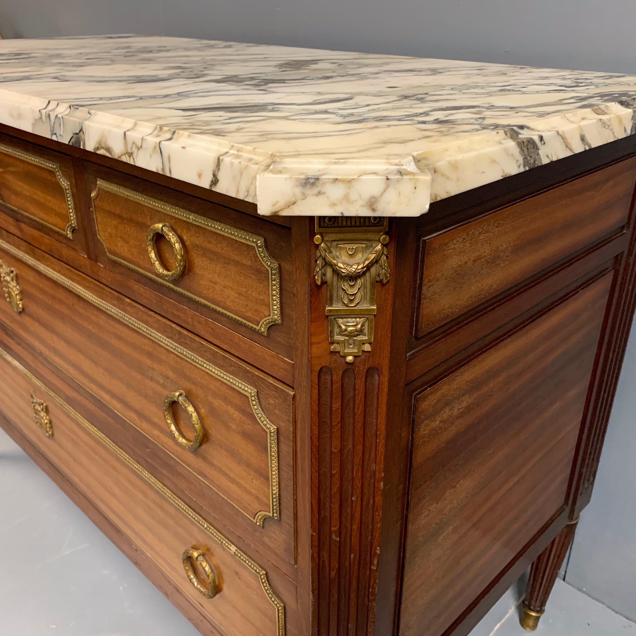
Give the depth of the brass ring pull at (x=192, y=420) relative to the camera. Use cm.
Roughly 97.0 cm.
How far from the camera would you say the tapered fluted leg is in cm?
Roughly 137.4 cm.
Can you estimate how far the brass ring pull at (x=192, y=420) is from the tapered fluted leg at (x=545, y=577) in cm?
Roughly 68.5 cm.
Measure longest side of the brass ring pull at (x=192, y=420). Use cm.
Roughly 6.6 cm.
